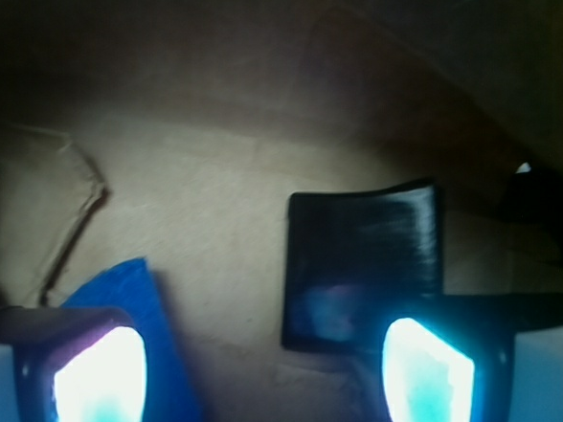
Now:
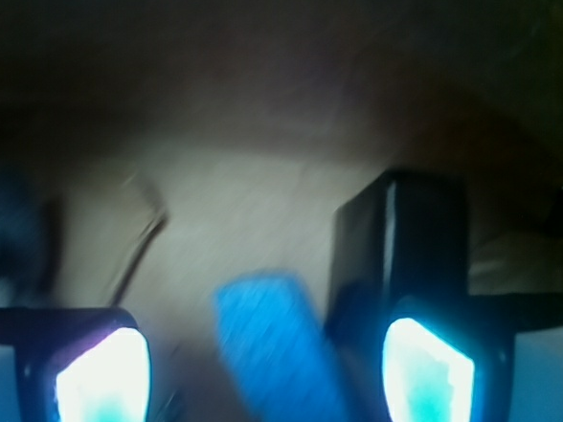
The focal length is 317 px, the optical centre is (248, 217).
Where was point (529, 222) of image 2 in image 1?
[480, 207]
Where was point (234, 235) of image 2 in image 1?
[182, 213]
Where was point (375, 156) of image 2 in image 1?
[331, 135]
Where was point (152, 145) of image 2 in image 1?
[95, 113]
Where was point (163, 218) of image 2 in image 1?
[104, 193]
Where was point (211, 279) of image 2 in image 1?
[155, 260]
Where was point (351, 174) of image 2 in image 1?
[307, 153]
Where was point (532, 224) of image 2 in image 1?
[483, 209]
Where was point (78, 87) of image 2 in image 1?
[14, 46]
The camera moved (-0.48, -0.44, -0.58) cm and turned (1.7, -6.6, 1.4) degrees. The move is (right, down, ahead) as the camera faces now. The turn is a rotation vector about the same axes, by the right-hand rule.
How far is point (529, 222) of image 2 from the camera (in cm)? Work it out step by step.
Same point in image 1: (480, 207)
Lens distortion: too large to triangulate
Estimated depth ~ 10.1 cm
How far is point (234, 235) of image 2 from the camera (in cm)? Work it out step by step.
Same point in image 1: (182, 213)
Lens distortion: small
Corrected for the turn = (182, 213) rotated by (-1.7, 6.6, -1.4) degrees = (219, 224)
Shift in x = 219 - 234 = -15 px
Pixels from centre = 219 - 248 = -29 px
Depth = (focal length * move right - pixels from centre * move ahead) / shift = (317 * (-0.48) - (-29) * (-0.58)) / (-15) = (-152.16 - 16.82) / (-15) = -168.98 / (-15) = 11.3 cm
